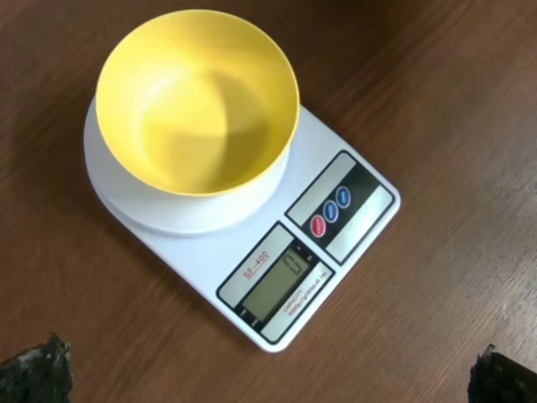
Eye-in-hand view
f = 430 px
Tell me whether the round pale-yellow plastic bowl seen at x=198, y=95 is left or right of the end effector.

left

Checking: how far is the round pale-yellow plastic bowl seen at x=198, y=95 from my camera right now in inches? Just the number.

11.8

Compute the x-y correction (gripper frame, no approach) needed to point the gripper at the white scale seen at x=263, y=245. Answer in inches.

0.4 to the left and 3.1 down

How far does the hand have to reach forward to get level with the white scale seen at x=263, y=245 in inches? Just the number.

7.7

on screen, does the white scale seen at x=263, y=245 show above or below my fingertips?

above

